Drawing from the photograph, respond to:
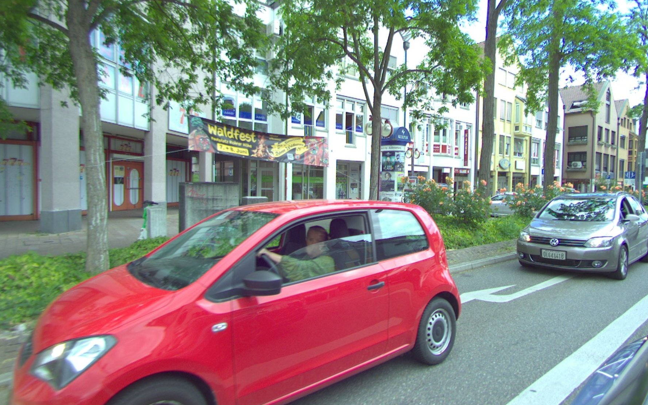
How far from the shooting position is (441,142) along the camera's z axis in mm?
28785

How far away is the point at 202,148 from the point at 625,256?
7.73 metres

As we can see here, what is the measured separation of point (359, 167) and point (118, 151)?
16.2m

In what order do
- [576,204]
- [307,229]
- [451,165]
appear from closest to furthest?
[307,229] → [576,204] → [451,165]

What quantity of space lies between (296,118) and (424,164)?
12.3 m

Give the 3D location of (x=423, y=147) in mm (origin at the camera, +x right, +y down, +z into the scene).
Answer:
(7398, -3959, 27285)

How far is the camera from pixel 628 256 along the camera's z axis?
22.4ft

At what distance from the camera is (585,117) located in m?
47.5

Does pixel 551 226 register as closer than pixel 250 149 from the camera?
No

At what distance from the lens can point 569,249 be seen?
22.0 feet

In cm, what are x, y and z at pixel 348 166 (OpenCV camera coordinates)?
(179, -258, 2654)

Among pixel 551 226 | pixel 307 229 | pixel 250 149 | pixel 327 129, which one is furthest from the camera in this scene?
pixel 327 129

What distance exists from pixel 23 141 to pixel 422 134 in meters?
23.4

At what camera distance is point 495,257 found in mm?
8220

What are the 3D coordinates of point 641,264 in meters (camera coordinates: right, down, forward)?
(6.78, 1.27, 7.98)

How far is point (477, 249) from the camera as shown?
28.0 ft

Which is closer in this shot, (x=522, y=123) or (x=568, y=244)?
(x=568, y=244)

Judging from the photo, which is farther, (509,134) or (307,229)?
(509,134)

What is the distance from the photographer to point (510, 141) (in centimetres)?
3674

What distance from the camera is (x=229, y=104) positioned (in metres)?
7.70

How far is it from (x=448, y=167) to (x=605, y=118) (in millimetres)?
33462

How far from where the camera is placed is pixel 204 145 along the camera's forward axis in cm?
606

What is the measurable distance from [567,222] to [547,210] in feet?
3.84
